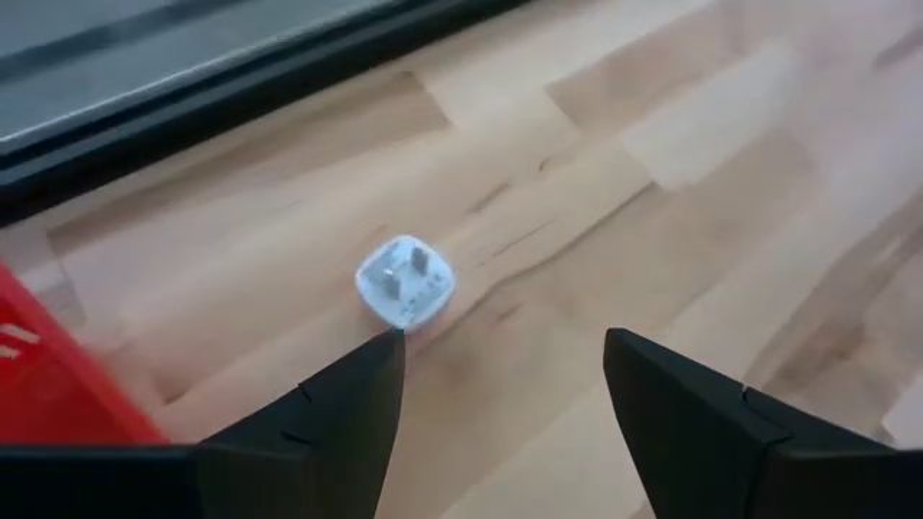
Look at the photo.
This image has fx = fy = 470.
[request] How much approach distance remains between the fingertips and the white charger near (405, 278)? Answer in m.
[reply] About 0.049m
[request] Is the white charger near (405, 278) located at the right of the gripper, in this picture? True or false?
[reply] False
